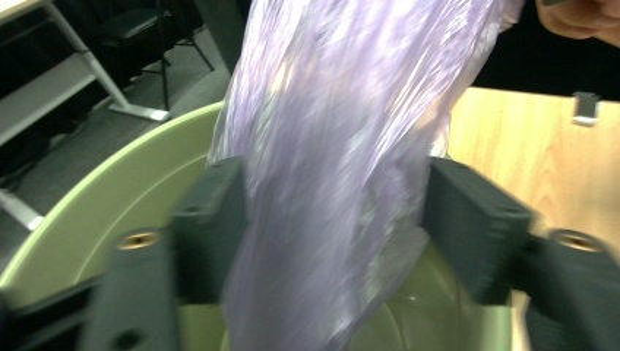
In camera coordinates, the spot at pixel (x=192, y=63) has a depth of 2.1m.
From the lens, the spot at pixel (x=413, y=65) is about 0.1m away.
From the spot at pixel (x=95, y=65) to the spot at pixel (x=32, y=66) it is 0.3m.
